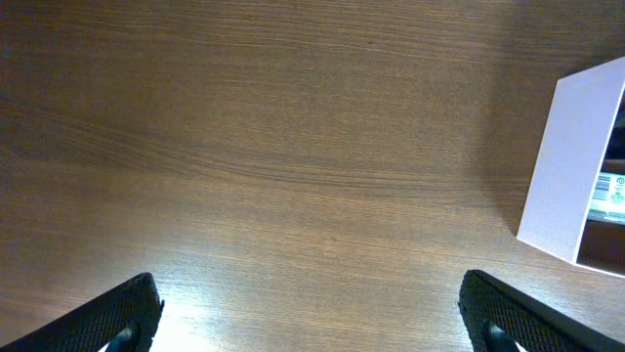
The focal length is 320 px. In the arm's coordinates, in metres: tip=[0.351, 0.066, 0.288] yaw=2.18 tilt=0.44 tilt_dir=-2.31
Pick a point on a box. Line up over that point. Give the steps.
Box: at (541, 228)
Going straight down, the gripper lands at: (337, 197)
Offset right in the picture ≈ 0.218 m
Offset up in the picture ≈ -0.024 m
Picture right, in the arm's axes = (cos(yaw), sin(yaw)) = (cos(2.18), sin(2.18)) = (-0.572, 0.820)
Picture up, in the arm's axes = (-sin(yaw), cos(yaw)) = (-0.820, -0.572)
Move = offset right × picture right + offset up × picture up = 0.218 × (-0.572, 0.820) + (-0.024) × (-0.820, -0.572) = (-0.105, 0.192) m
Goal = tip + move = (0.351, 0.066) + (-0.105, 0.192) = (0.246, 0.258) m
Length of the move = √((-0.105)² + 0.192²) = 0.219 m
Lined up before the move (within 0.02 m)? 0.219 ≥ 0.02, so no
